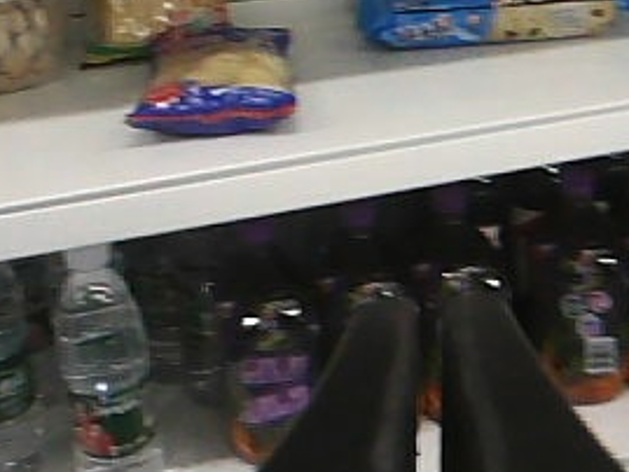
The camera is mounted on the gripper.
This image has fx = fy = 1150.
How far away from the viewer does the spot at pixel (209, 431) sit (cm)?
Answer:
~101.4 cm
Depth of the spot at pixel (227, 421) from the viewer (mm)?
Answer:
~1017 mm
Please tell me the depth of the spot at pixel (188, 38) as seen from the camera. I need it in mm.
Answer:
~933 mm
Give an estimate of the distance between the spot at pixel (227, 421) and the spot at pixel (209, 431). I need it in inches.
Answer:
~0.7 in
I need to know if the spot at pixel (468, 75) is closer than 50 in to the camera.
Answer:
Yes
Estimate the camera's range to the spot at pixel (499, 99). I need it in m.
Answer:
~0.860 m
